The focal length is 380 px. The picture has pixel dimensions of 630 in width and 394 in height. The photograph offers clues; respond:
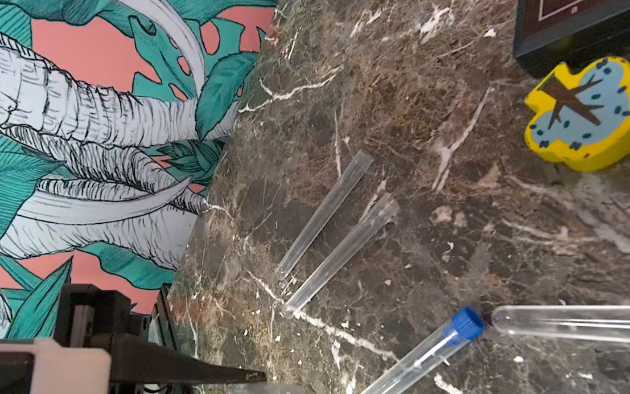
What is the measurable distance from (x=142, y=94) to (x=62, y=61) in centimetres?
12.1

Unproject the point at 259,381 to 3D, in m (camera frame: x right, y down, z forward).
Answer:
(-0.032, 0.096, 0.202)

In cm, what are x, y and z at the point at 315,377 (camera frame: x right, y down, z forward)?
(-0.1, 14.3, 31.1)

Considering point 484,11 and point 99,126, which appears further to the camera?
point 99,126

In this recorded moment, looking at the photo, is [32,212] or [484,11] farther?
[32,212]

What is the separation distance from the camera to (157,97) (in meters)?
0.656

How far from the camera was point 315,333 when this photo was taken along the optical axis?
0.329 meters

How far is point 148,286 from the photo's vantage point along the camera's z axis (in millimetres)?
724

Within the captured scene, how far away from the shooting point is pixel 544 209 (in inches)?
8.59

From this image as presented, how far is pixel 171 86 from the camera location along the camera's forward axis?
2.174ft

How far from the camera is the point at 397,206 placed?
30.0 cm

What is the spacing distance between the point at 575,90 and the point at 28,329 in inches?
32.57

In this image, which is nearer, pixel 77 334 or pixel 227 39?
pixel 77 334

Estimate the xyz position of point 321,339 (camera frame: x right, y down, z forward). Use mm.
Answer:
(5, 115, 320)

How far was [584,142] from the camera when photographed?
20.1cm

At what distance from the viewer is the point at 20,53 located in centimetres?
54.9

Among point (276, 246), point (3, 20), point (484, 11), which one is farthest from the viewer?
point (3, 20)

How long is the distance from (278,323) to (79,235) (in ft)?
1.528

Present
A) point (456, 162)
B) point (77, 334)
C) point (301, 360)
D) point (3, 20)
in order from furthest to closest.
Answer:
1. point (3, 20)
2. point (301, 360)
3. point (456, 162)
4. point (77, 334)

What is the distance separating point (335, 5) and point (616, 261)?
1.350ft

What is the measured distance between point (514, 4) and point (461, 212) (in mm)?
136

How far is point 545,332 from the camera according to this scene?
0.626 ft

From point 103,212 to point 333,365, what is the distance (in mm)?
537
